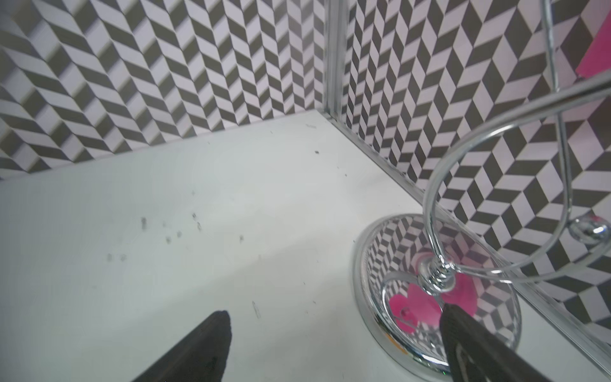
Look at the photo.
(1) Where along the depth axis is the point at (x=422, y=95), counting from the camera? In millimeters, please.
Solution: Roughly 366 mm
(2) What distance is the point at (x=410, y=135) from the camera at? In millimeters, please.
Solution: Roughly 409 mm
(3) Is the point at (x=411, y=75) or is the point at (x=269, y=271) the farther one from the camera?
Solution: The point at (x=411, y=75)
(4) how far apart the point at (x=293, y=49) and the point at (x=422, y=95)
In millimeters, please.
Solution: Roughly 296 mm
